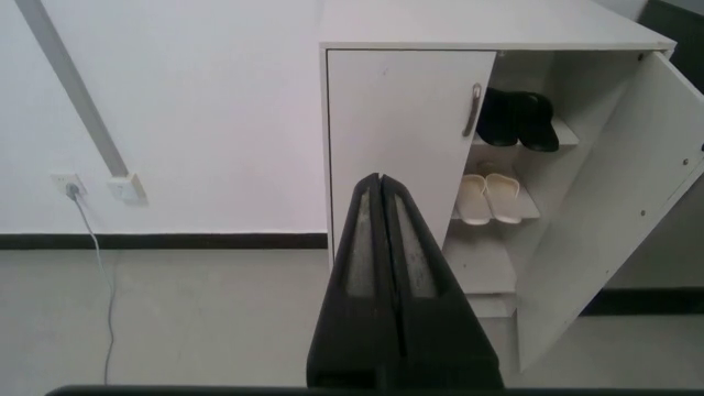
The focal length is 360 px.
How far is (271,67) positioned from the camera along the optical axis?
2.870 feet

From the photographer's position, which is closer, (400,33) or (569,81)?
(400,33)

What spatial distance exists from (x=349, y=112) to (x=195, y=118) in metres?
0.547

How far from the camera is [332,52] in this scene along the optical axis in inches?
21.35

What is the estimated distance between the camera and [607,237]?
2.331ft

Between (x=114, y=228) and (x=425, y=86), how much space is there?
116.7 cm

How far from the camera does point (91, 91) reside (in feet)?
2.990

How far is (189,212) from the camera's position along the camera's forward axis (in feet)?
3.923

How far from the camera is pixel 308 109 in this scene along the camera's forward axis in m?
0.950

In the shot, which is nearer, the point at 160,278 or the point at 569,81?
the point at 569,81

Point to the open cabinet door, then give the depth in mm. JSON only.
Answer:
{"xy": [622, 198], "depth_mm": 673}

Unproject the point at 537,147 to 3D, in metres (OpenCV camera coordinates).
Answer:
(0.389, -0.112, 0.748)

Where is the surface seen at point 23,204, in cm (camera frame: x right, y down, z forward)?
(-106.2, 0.8, 116.9)

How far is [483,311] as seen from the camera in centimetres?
114.5

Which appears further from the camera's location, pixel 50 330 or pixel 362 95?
pixel 50 330

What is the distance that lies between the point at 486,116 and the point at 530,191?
0.316m

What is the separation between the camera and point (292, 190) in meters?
1.139

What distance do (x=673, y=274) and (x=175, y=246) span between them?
1582 millimetres
